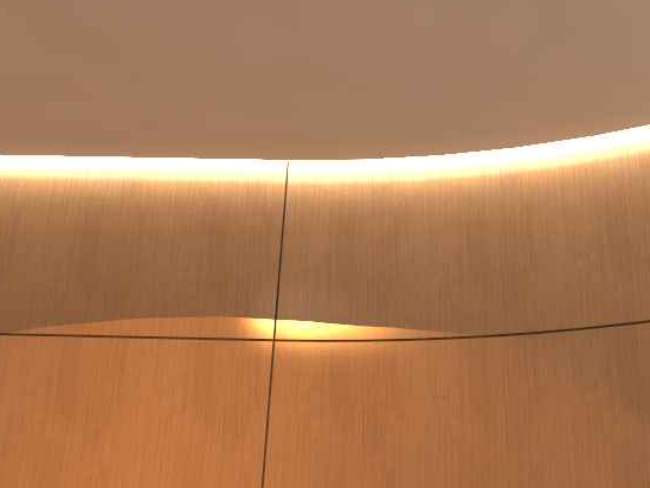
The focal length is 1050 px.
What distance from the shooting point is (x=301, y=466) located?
12.2 feet

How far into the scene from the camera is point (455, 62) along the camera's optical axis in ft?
11.4

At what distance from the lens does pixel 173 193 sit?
4223 mm

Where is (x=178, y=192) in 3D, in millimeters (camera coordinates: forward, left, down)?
(4221, 583, -206)

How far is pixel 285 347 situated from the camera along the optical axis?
154 inches

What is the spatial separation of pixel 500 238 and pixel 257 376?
3.40 ft

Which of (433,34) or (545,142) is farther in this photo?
(545,142)

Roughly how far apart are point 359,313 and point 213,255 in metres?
0.62

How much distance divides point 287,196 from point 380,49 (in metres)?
0.95

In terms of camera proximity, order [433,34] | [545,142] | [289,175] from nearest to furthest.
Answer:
1. [433,34]
2. [545,142]
3. [289,175]

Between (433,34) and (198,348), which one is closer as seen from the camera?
(433,34)

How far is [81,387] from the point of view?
3909 millimetres

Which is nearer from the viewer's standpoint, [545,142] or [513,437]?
[513,437]

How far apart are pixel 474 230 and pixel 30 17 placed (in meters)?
1.75

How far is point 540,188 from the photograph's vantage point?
13.0 ft

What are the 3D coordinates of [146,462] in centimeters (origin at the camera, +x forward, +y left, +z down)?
(378, 63, 77)

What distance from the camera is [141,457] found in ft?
12.4

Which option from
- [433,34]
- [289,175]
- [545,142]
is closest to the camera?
[433,34]

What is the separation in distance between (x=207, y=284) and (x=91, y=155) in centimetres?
71

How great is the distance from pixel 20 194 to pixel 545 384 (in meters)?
2.19

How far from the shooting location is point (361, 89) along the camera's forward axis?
365 cm

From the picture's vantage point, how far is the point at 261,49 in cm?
346

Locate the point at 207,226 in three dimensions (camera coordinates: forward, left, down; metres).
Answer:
(4.15, 0.46, -0.07)
